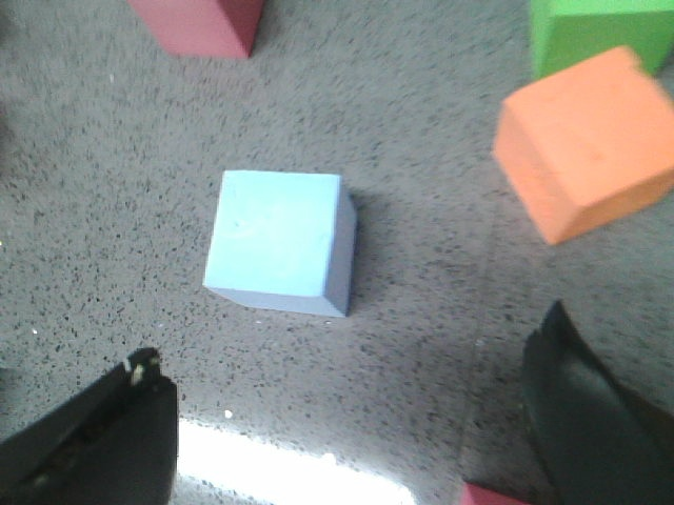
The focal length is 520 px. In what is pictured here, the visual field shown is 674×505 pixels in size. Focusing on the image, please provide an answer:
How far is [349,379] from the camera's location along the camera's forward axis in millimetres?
275

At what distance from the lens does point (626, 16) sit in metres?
0.247

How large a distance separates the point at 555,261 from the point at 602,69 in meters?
0.096

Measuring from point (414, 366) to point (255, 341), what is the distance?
88 mm

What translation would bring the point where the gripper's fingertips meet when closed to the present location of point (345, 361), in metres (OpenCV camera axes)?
(0.004, 0.033, 0.162)

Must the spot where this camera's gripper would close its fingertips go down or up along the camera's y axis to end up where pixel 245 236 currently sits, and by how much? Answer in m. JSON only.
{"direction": "up", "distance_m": 0.034}

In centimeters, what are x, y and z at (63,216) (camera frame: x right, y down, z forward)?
(-17.4, -1.6, 33.7)

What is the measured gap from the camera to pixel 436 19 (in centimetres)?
33.4

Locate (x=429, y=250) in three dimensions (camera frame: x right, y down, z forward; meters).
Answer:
(0.053, 0.006, 0.288)

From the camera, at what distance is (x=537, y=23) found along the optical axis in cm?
29.6

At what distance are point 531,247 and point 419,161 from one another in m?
0.079

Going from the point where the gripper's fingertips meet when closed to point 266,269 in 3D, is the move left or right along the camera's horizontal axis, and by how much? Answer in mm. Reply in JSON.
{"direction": "left", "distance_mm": 34}

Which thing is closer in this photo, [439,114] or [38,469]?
[38,469]

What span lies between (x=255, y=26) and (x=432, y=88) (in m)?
0.130

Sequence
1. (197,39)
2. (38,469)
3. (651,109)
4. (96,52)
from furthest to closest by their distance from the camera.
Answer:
(96,52)
(197,39)
(651,109)
(38,469)

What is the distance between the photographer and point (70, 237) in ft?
1.086

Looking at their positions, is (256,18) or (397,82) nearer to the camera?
(397,82)

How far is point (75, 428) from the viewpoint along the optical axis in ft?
0.266

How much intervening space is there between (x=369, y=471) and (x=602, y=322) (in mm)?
139

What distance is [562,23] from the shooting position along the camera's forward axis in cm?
25.6

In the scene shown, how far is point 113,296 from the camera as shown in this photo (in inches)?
12.31

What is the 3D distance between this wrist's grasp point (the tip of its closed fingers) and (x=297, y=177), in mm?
150

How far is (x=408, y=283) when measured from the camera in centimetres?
28.5

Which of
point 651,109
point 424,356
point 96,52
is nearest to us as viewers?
point 651,109

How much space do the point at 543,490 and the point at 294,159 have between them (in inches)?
8.68

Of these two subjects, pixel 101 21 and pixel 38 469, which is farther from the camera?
pixel 101 21

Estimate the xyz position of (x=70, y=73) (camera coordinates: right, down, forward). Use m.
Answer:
(-0.188, -0.119, 0.374)
